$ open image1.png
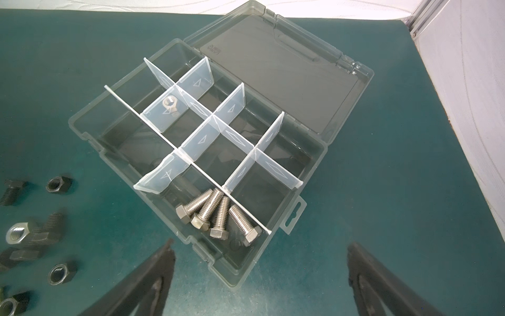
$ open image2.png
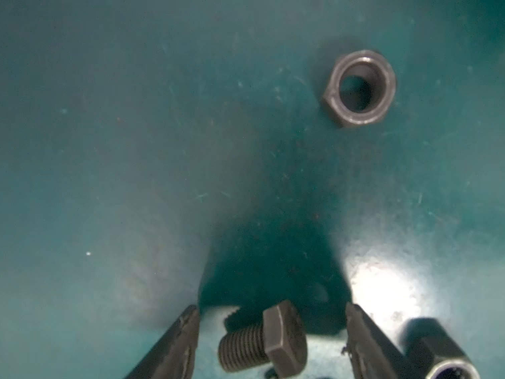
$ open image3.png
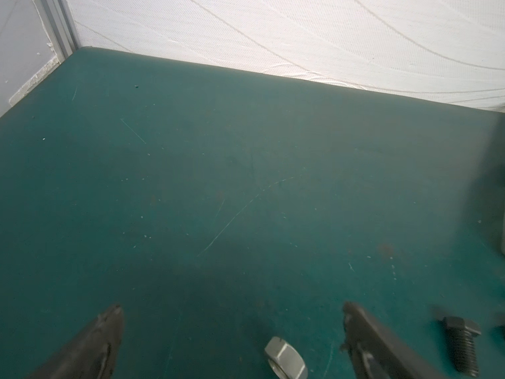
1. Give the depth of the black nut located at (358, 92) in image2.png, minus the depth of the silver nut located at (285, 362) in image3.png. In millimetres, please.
-46mm
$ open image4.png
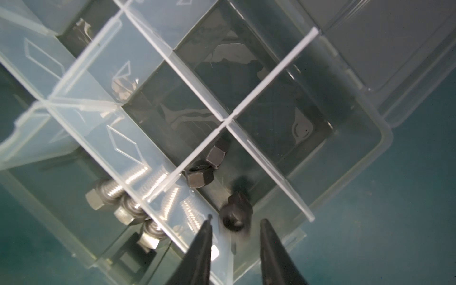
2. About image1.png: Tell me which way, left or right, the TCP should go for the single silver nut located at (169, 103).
left
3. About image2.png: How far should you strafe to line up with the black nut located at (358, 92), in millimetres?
32mm right
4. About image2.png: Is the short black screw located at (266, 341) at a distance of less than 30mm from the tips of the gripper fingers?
yes
